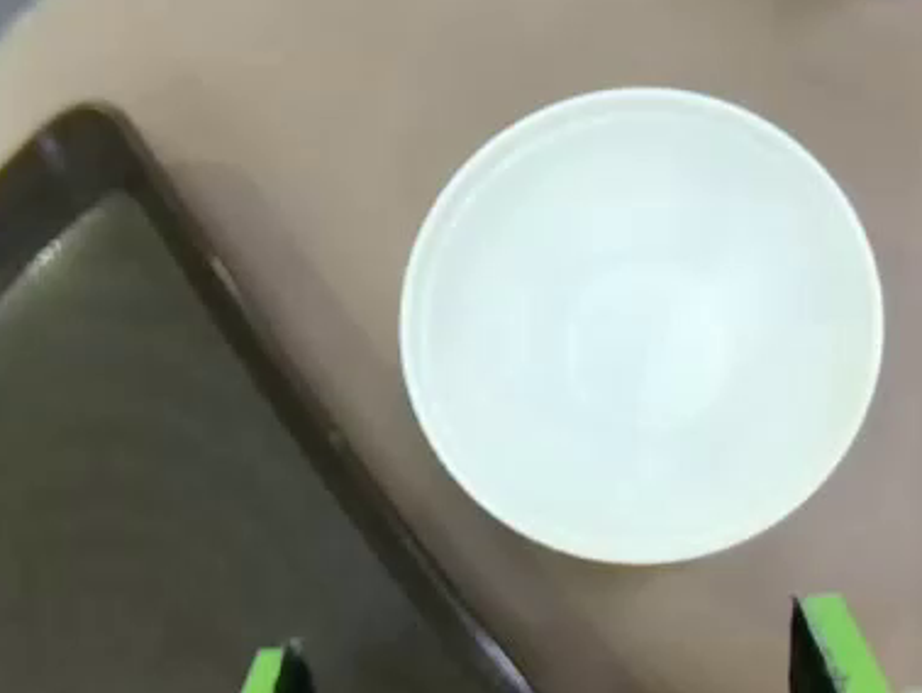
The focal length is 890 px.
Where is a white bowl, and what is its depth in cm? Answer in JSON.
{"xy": [642, 298], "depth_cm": 23.2}
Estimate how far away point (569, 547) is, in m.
0.187
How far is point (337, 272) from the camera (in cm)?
26.6
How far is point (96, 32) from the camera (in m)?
0.306
